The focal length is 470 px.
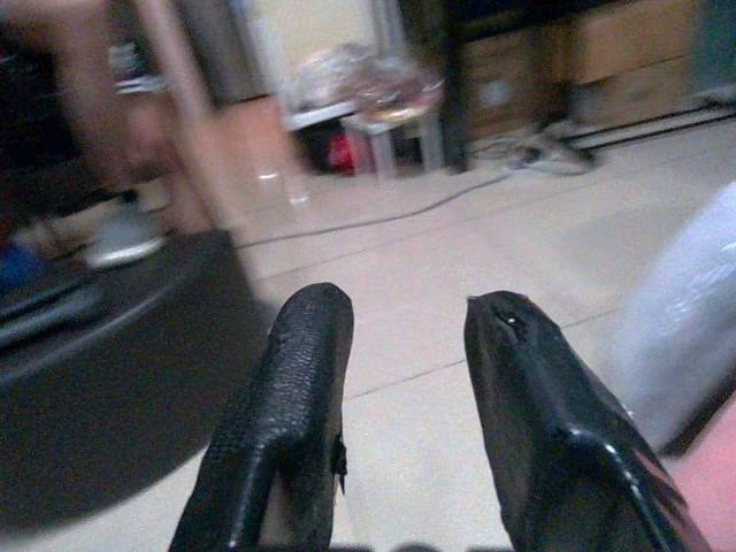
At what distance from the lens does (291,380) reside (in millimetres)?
64

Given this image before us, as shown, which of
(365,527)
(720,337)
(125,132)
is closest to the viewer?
(720,337)

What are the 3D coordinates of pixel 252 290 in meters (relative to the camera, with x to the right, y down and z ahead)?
(-0.258, 0.030, 1.009)

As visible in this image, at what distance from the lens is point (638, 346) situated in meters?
0.68

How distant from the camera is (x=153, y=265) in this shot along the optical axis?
2.841ft

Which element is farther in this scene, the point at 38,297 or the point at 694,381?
the point at 38,297

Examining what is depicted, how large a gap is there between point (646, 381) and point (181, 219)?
1.00 m

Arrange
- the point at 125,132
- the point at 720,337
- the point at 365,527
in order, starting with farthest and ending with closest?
the point at 125,132
the point at 365,527
the point at 720,337

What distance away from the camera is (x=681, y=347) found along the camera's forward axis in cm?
61.7

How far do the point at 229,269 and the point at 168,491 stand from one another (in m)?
0.42

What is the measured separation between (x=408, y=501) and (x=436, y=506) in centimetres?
4.5

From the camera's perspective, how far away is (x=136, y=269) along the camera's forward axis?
2.834ft

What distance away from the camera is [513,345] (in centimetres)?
7.3

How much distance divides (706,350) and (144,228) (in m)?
0.95

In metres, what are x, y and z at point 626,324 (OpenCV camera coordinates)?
(0.397, 0.076, 0.735)

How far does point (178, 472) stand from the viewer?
88.4cm

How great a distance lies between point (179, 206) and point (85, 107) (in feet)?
1.05

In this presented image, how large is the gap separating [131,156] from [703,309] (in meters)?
1.00

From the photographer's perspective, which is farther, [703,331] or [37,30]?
[37,30]

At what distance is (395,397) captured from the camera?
918 mm

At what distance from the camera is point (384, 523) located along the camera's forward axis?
2.372 ft

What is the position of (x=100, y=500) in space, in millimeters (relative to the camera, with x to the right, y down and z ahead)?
(-482, 397, 828)

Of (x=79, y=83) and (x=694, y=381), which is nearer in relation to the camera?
(x=694, y=381)
